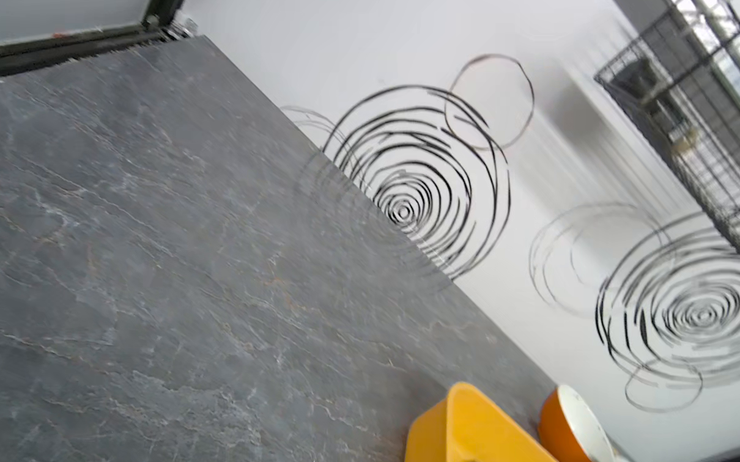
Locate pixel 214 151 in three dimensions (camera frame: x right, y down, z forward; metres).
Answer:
(-0.169, -0.079, 0.439)

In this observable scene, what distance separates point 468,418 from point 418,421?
0.063 metres

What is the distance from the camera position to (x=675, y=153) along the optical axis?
1.620 feet

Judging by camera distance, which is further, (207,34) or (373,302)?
(207,34)

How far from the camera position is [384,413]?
15.14 inches

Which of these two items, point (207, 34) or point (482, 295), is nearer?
point (207, 34)

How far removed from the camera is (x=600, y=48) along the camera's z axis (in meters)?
0.573

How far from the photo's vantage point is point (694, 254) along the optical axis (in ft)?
2.188

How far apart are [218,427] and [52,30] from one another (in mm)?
440

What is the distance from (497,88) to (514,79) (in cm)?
2.2

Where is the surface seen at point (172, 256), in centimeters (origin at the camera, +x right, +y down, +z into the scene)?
(-16.0, 2.0, 31.7)

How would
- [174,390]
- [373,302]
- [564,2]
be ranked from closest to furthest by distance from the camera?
1. [174,390]
2. [373,302]
3. [564,2]

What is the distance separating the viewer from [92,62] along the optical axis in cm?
38.5

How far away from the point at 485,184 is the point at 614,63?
0.691 feet

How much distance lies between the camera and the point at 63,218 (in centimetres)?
27.0

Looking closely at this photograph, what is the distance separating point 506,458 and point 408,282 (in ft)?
0.771

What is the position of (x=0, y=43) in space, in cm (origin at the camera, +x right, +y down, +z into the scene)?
(-35.3, -16.7, 37.7)

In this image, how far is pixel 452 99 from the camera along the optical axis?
0.613 m

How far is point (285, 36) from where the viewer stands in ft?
1.958

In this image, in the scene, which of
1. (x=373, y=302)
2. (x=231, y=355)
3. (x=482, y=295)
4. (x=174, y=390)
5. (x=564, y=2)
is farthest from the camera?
(x=482, y=295)

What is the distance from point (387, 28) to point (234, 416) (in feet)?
1.650

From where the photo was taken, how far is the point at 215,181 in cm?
41.0

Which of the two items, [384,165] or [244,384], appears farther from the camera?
[384,165]
